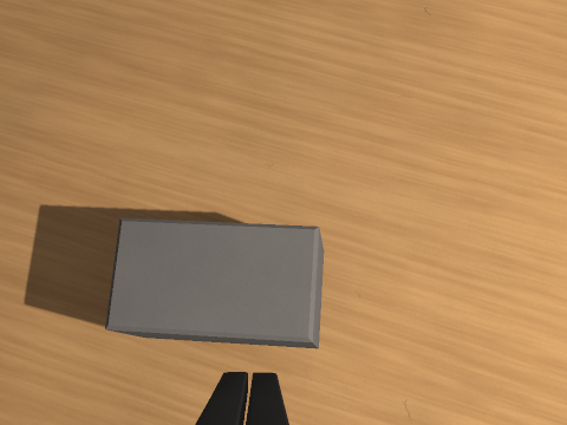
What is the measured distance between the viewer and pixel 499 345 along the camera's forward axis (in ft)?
0.83

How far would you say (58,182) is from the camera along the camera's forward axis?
0.29 meters

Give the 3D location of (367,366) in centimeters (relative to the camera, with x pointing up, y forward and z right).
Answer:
(-6.1, 25.5, 3.3)

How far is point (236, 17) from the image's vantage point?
0.984ft

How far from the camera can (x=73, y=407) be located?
26.3cm

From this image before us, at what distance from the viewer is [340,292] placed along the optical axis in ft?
0.86

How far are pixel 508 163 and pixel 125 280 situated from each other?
0.530 ft

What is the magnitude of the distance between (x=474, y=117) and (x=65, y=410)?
0.684ft

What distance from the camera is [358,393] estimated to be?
0.25m

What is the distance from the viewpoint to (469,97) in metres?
0.28

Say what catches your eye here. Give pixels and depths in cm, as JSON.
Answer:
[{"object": "block", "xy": [217, 282], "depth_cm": 22.1}]

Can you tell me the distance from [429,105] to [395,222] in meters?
0.05

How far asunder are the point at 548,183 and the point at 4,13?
262 mm

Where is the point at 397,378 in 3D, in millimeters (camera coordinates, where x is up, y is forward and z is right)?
(-65, 253, 45)

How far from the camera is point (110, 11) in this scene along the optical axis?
307 millimetres
